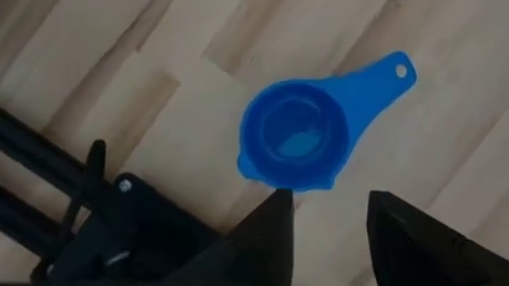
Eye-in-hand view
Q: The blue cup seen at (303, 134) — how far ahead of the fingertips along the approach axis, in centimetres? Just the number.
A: 21.6
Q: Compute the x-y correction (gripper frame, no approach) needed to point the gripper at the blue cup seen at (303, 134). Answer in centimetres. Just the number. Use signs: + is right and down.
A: [-0.7, 5.5]
